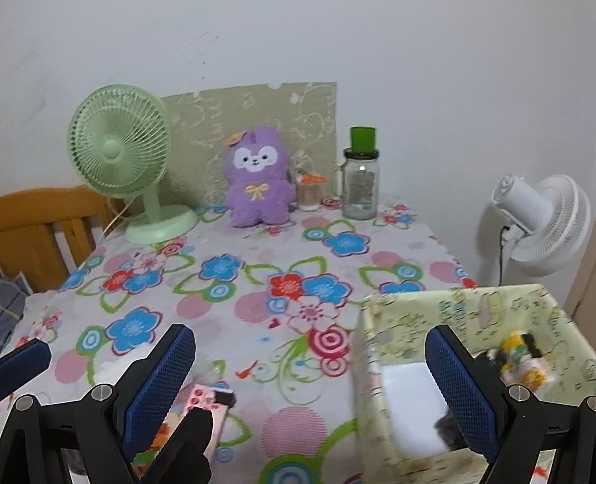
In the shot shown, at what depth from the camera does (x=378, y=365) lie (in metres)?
0.18

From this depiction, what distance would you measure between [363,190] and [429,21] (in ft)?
1.53

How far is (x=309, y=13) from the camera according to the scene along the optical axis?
545 millimetres

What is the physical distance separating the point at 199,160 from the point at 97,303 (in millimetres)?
416

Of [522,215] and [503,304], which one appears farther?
[522,215]

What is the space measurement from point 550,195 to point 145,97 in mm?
925

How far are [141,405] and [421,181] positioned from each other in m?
0.79

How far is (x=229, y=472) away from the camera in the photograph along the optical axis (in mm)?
199

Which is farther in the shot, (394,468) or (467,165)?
(467,165)

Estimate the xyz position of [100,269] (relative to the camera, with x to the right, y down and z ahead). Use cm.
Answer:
(-37.3, 5.2, 49.3)

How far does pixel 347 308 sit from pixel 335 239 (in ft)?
0.63

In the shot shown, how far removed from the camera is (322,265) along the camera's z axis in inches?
18.87

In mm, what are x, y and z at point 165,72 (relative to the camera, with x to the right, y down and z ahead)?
(-309, -392, 587)

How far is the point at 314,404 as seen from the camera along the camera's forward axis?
0.26 metres

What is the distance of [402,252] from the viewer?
502 mm

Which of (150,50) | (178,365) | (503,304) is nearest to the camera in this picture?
(178,365)

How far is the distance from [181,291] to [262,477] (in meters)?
0.30

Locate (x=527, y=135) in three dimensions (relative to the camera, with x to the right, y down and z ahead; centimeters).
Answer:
(66.5, -31.3, 67.4)

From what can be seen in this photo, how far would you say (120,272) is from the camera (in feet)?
1.59

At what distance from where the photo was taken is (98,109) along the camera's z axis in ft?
1.36

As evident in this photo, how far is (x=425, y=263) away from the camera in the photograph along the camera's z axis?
18.38 inches

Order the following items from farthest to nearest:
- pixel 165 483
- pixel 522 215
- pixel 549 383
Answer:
pixel 522 215 → pixel 549 383 → pixel 165 483

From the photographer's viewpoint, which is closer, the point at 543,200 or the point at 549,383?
the point at 549,383
